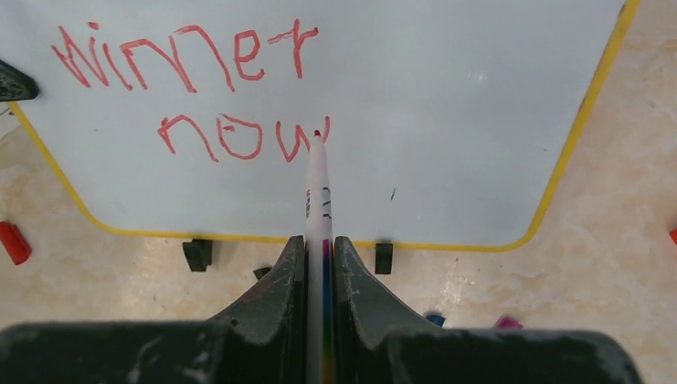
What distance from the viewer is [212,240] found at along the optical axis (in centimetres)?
33.9

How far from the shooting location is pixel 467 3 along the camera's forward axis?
185mm

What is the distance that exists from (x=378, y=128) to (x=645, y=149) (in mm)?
243

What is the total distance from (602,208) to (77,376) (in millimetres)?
373

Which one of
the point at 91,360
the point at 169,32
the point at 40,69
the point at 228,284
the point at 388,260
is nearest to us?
the point at 91,360

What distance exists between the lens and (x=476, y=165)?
24.9 cm

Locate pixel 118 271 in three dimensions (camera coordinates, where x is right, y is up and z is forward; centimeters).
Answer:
(-19.4, -7.0, 34.5)

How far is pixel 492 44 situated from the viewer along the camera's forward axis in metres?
0.20

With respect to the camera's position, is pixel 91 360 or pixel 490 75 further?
pixel 490 75

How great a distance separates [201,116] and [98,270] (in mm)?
204

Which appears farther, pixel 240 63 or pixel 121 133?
pixel 121 133

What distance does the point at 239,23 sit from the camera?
199 millimetres

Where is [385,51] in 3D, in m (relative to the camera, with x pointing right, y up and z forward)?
(0.024, 0.072, 0.203)

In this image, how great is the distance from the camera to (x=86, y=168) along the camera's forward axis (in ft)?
0.91

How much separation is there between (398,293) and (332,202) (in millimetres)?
104

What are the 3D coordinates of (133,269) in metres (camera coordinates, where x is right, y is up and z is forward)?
(-0.180, -0.068, 0.344)

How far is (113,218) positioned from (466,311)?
0.29 metres

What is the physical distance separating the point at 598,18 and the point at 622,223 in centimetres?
20.2

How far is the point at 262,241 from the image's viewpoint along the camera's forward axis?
1.045ft

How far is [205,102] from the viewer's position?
23.3cm

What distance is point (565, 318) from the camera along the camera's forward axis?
0.32m

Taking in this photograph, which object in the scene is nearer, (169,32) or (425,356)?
(425,356)

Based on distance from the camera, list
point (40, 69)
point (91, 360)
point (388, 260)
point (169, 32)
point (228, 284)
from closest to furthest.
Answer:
point (91, 360) < point (169, 32) < point (40, 69) < point (388, 260) < point (228, 284)
